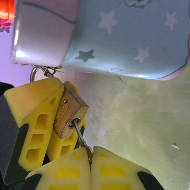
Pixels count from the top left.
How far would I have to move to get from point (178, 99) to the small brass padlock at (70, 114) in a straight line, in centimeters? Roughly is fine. Estimated: 7 cm.
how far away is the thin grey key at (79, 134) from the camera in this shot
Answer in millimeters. It's 109 mm away.
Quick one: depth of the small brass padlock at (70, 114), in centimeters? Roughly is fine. It's 10 cm away.
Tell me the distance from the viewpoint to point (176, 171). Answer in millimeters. Roughly 90 mm.
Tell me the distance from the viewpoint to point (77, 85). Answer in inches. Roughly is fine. Estimated at 9 in.
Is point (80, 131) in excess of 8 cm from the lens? yes
